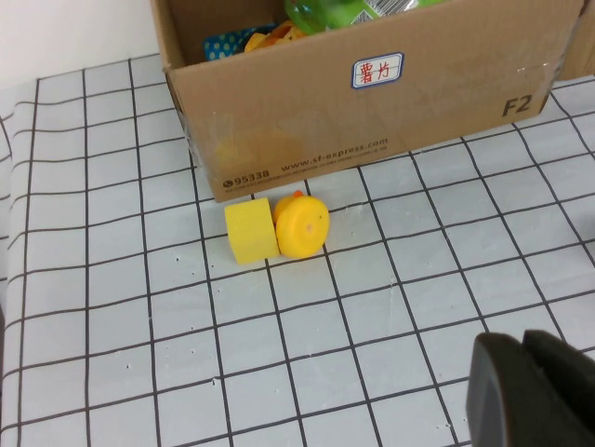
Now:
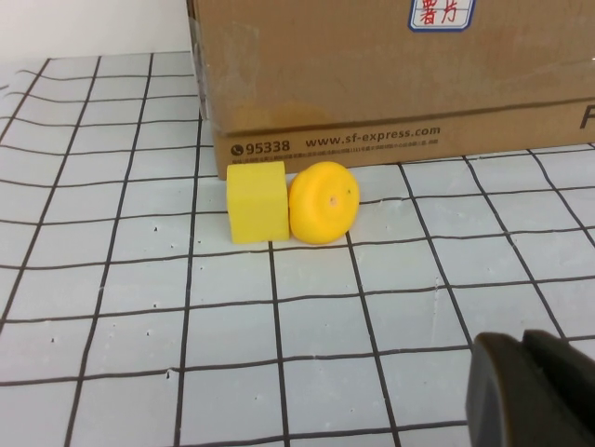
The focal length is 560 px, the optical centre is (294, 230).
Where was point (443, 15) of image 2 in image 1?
[379, 74]
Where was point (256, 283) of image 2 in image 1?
[261, 298]
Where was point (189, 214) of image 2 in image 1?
[199, 241]
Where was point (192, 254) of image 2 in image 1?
[210, 279]
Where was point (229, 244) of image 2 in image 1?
[235, 265]
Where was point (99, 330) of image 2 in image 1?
[157, 353]
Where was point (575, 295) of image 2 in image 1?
[490, 278]
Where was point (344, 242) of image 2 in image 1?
[321, 252]
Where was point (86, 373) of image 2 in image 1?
[158, 389]
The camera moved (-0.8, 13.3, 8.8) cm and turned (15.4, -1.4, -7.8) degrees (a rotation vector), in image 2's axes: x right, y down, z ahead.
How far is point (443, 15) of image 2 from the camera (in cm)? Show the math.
Same point in image 1: (379, 74)
Lens distortion: small
Corrected for the turn = (379, 74) rotated by (-15.4, 1.4, 7.8) degrees = (400, 241)
Shift in y = 241 − 15 = 226 px
Pixels from centre = 241 − 230 = 11 px
Depth = (focal length × move down − pixels from centre × move ahead) / shift = (560 × 13.3 − 11 × 8.8) / 226 = (7448 − 96.8) / 226 = 7351.2 / 226 = 32.5 cm
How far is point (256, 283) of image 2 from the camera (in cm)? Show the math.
Same point in image 1: (261, 298)
Lens distortion: small
Corrected for the turn = (261, 298) rotated by (-15.4, 1.4, 7.8) degrees = (253, 455)
Shift in y = 455 − 283 = 172 px
Pixels from centre = 455 − 230 = 225 px
Depth = (focal length × move down − pixels from centre × move ahead) / shift = (560 × 13.3 − 225 × 8.8) / 172 = (7448 − 1980) / 172 = 5468 / 172 = 31.8 cm
